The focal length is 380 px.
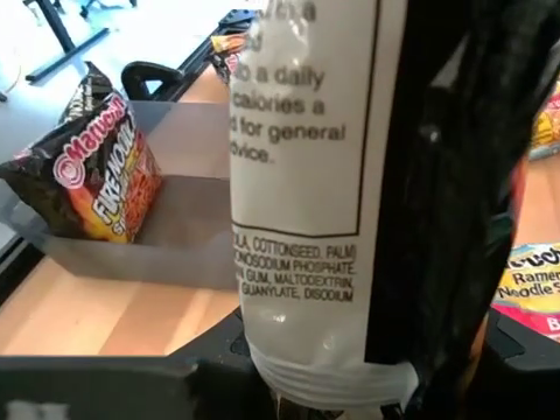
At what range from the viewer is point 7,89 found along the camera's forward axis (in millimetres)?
2374

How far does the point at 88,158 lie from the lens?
279 mm

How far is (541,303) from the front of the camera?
0.23 m

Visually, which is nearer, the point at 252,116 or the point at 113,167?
the point at 252,116

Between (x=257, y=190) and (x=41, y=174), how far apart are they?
0.25 m

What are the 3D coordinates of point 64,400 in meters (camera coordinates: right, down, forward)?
(-0.021, 0.019, 0.039)

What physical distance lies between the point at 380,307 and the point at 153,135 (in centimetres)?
35.7

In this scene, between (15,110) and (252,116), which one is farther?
(15,110)

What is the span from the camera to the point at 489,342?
6.0 centimetres

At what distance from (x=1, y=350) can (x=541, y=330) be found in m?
0.37

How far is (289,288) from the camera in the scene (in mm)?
56

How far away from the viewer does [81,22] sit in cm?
305.8

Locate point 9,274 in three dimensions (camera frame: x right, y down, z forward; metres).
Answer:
(-0.215, 0.052, 0.323)

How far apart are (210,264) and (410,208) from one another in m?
0.24

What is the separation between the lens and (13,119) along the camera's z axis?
7.081ft

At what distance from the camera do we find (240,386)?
0.05 meters

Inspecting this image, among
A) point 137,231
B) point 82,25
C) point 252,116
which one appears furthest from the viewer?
point 82,25
